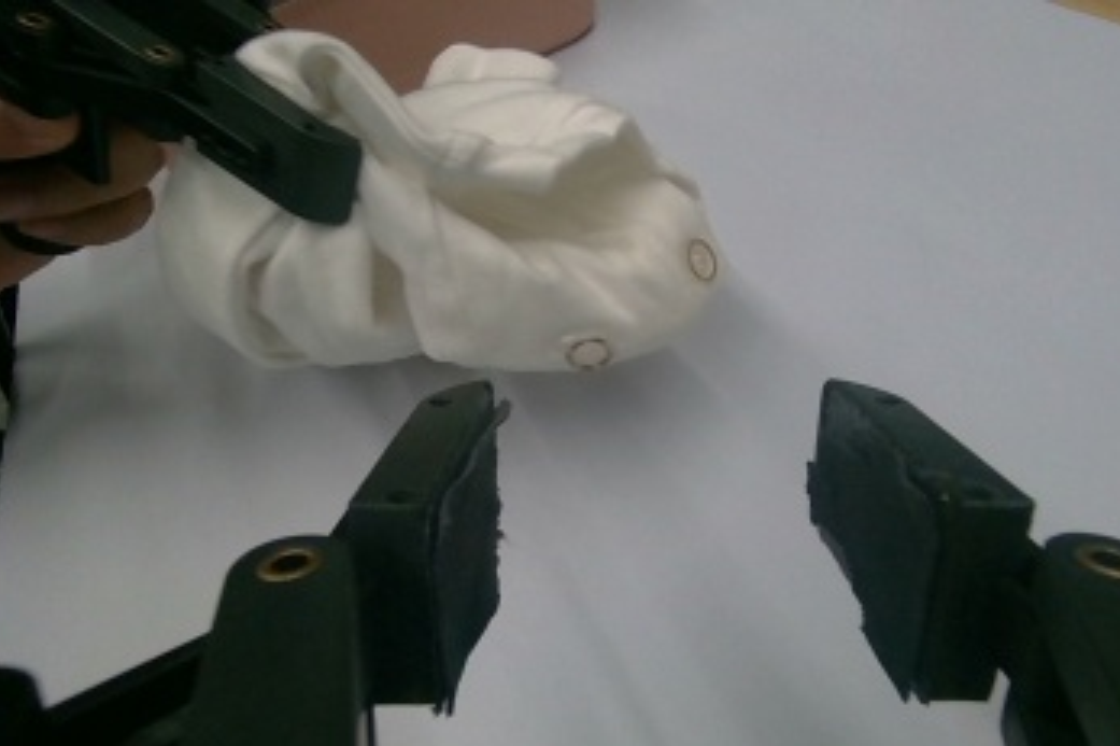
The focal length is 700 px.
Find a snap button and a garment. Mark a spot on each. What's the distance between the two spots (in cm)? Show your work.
Snap button: pixel (702, 259), depth ~ 19.4 cm
Garment: pixel (521, 253), depth ~ 17.4 cm
Offset in the image plane ~ 4.8 cm
Depth offset = 19.4 - 17.4 = 2.0 cm
Straight-line distance = sqrt(offset in the image plane**2 + depth offset**2) = sqrt(4.8**2 + 2.0**2) = 5.2 cm
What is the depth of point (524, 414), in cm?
23.5
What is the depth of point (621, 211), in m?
0.186
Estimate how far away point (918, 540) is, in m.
0.073
